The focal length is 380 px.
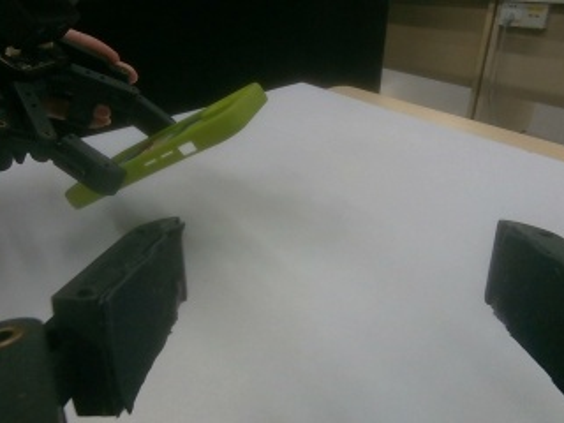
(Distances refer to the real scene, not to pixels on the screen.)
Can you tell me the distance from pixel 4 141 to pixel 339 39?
1283 mm

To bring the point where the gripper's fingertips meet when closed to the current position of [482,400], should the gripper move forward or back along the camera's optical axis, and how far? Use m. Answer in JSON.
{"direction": "forward", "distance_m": 0.069}

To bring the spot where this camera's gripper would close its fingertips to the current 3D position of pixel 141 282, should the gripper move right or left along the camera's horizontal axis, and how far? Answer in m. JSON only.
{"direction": "left", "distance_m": 0.041}

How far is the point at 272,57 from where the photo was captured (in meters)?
1.188

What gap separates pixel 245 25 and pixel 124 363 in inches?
46.01

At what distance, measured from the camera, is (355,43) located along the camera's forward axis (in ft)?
4.478

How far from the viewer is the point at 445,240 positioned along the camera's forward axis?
286 mm

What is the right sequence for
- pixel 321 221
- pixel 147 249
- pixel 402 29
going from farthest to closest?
pixel 402 29, pixel 321 221, pixel 147 249

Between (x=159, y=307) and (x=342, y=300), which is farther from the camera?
(x=342, y=300)

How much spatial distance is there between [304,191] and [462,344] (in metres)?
0.196

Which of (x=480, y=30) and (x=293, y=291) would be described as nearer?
(x=293, y=291)

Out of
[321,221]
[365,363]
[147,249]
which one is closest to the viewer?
[147,249]

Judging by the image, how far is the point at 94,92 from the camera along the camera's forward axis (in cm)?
29.2

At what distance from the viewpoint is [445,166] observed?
0.385m

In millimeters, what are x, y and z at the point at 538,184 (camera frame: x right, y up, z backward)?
(241, 26, -346)

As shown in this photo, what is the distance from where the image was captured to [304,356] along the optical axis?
210 mm

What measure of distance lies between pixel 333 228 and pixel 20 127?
8.61 inches

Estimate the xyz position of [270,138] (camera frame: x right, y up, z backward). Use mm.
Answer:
(-13, 89, -469)

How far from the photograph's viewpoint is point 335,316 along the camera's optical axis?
0.761 feet

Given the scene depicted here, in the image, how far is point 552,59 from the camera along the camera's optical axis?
137.2 centimetres

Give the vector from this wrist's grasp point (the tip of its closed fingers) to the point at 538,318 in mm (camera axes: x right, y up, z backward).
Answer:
(40, -16, 34)

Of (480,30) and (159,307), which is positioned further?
(480,30)

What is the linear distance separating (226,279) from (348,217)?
11.6cm

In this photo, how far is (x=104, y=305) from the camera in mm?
63

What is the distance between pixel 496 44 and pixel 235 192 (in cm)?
160.5

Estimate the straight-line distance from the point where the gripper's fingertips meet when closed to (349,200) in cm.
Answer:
23.6

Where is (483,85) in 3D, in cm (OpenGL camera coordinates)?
(87.9, 54.9, -161.7)
